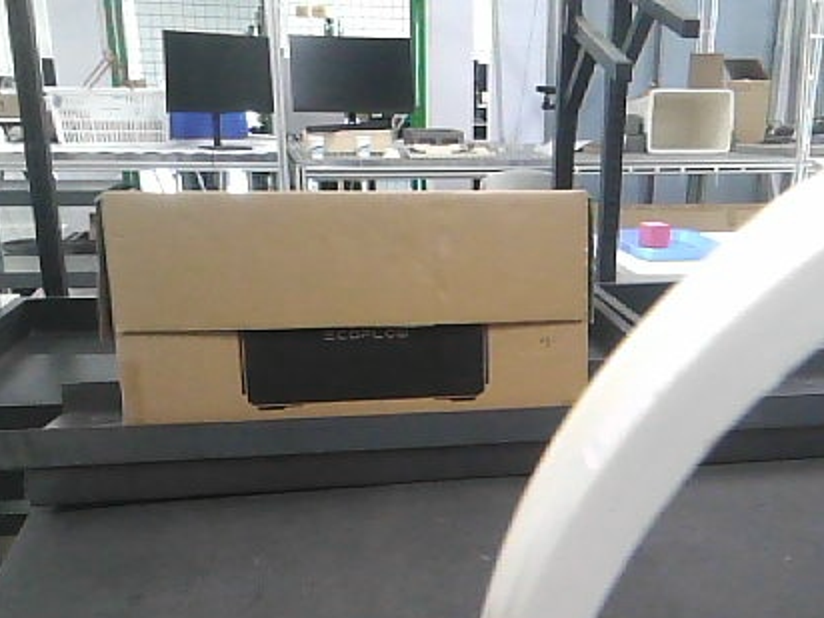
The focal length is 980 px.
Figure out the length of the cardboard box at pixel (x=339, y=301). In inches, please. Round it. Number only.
18
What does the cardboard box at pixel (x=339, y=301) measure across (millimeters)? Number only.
210
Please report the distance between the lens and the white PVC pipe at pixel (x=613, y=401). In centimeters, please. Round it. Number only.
8
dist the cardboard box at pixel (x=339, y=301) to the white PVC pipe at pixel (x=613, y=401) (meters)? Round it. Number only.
0.87
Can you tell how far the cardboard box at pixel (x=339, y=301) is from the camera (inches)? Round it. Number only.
37
